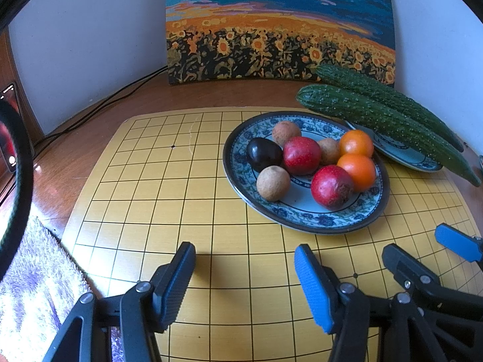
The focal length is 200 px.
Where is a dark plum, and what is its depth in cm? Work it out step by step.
Location: (263, 154)
Edges: (246, 158), (281, 148)
Span in the image = √((281 − 246)² + (158 − 148)²) = 36 px
True span ≈ 2.7 cm
Depth = focal length × true span / span in the image = 200 × 2.7 / 36 = 15.0 cm
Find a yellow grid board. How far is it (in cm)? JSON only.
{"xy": [186, 201], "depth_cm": 15.1}
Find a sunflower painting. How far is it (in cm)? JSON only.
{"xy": [279, 27], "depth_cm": 27.0}
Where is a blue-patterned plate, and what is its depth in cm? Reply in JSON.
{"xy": [369, 212], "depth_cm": 13.0}
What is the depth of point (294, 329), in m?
0.094
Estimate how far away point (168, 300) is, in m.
0.068
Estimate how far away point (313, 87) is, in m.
0.183
